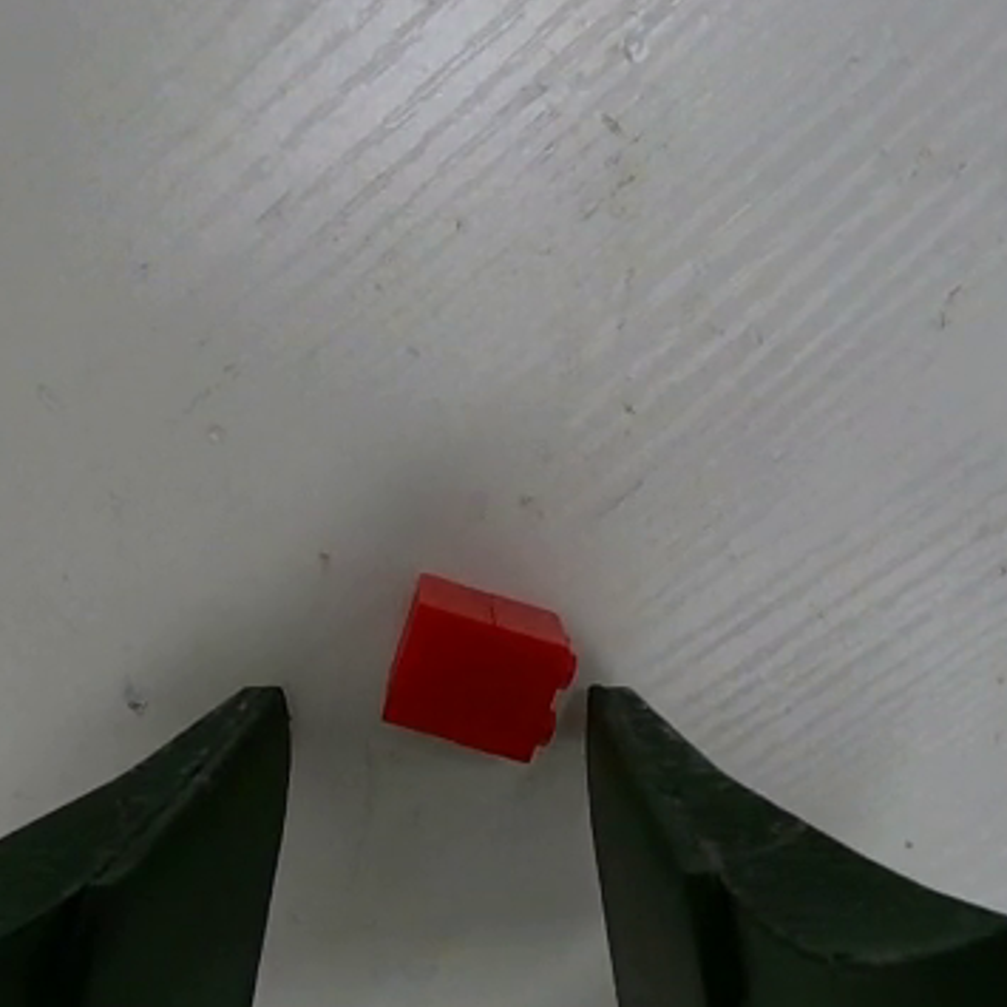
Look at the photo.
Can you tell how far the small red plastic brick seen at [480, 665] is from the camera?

13.5 centimetres

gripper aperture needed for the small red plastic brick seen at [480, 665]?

2.0 centimetres

